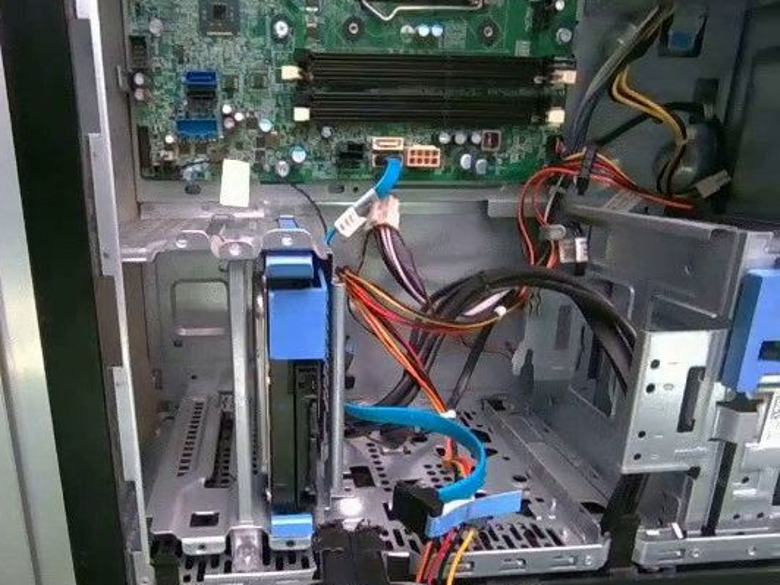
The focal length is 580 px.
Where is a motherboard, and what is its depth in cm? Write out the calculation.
Location: (305, 75)
Edges: (129, 78), (574, 78)
Apparent size = 574 - 129 = 445 px
True size ~ 23.9 cm
Depth = focal length * true size / apparent size = 580 * 23.9 / 445 = 31.2 cm
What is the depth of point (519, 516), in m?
0.278
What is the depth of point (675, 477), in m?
0.254
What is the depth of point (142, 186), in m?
0.334
